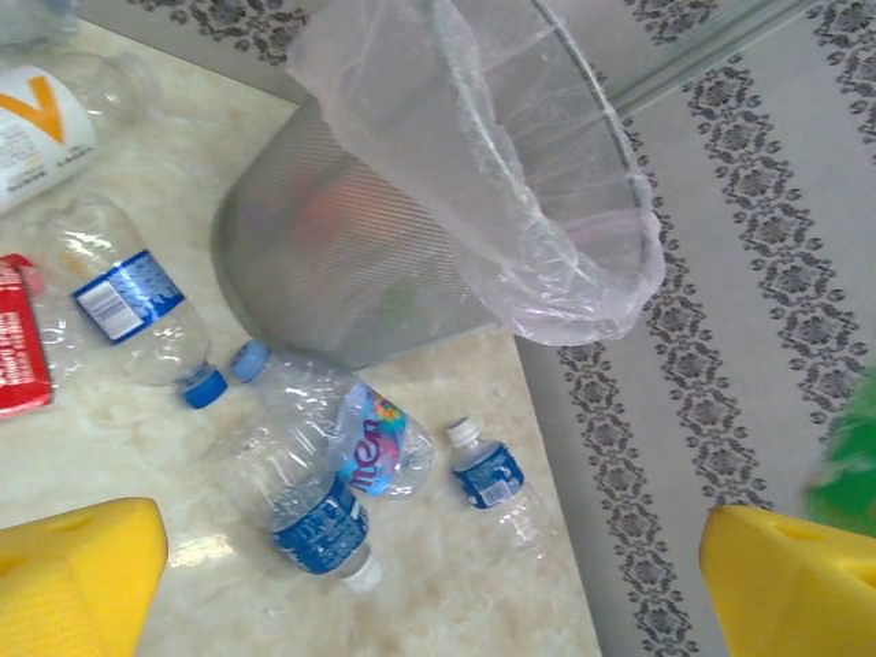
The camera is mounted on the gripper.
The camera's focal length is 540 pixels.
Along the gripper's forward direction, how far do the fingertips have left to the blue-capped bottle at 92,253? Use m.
0.248

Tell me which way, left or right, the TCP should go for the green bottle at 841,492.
right

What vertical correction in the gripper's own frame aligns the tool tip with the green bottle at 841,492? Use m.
0.053 down

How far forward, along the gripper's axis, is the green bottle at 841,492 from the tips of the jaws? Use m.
0.068

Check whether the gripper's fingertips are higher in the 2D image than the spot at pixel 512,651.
yes

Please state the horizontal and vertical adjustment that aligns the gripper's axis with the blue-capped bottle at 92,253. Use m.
0.212 to the left, 0.029 down

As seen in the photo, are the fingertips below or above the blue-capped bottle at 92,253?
below

